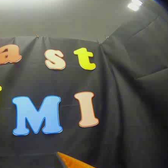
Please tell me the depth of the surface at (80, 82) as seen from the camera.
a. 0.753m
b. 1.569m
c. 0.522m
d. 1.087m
d. 1.087m

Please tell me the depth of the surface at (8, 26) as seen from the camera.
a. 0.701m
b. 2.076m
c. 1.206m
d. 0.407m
b. 2.076m

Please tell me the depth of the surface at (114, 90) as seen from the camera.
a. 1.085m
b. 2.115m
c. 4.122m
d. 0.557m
a. 1.085m

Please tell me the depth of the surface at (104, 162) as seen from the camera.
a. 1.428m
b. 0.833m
b. 0.833m

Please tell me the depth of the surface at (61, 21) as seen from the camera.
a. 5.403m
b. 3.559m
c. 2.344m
c. 2.344m

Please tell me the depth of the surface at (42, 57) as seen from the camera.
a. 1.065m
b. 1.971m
a. 1.065m

